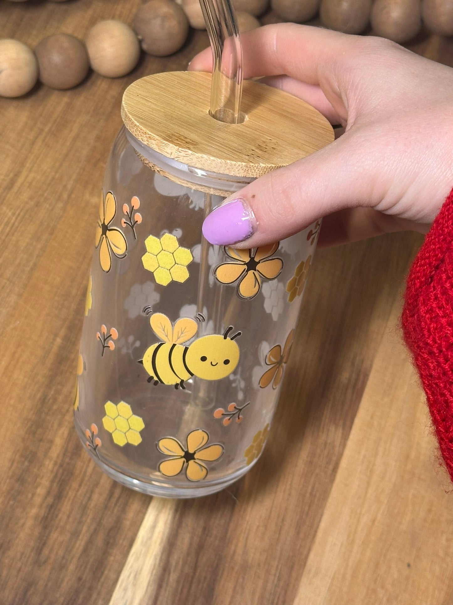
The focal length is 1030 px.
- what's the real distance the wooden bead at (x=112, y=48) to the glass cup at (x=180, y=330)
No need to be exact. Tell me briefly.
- ~0.16 metres
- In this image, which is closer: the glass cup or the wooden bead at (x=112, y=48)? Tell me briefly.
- The glass cup, I think.
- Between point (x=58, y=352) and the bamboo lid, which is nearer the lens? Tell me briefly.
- The bamboo lid is in front.
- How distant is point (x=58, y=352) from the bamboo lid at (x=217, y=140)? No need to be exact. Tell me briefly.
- approx 0.14 metres
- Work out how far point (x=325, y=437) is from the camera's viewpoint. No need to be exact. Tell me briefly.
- The camera is 0.43 metres from point (x=325, y=437).
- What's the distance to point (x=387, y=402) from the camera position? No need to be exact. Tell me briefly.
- 0.44 metres.
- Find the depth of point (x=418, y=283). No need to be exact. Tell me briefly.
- Around 0.32 metres.
